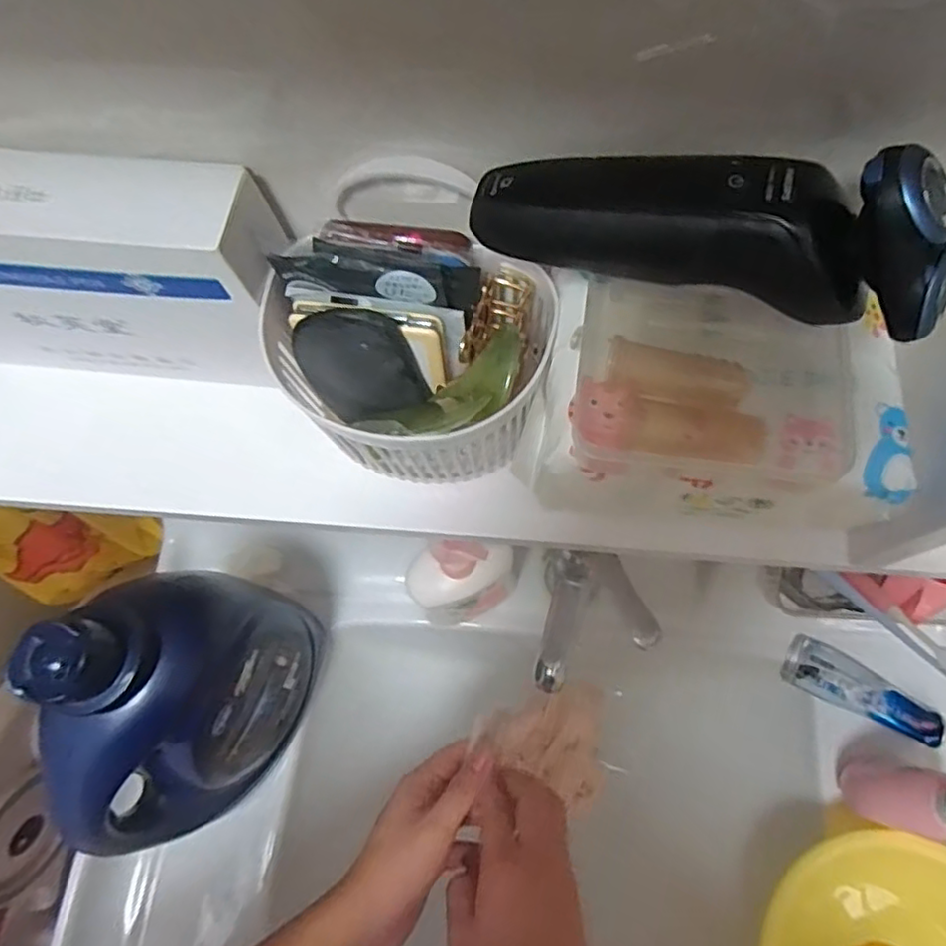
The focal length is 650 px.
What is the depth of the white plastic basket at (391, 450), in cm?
28.4
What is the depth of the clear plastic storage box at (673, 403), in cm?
28.5
